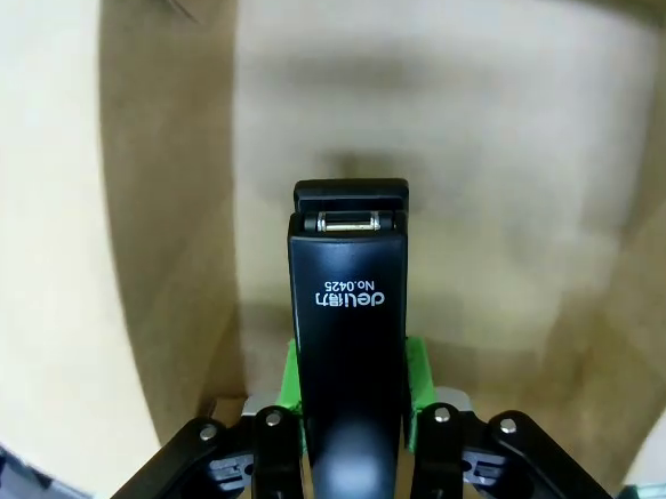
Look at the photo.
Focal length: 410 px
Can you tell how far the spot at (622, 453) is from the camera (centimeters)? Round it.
about 12 cm

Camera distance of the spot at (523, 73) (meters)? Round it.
about 0.15 m

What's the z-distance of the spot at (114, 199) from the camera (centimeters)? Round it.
about 11 cm

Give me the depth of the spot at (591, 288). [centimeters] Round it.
about 17 cm

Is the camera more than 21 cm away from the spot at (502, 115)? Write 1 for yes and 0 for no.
0

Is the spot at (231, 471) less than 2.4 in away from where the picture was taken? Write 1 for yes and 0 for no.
0

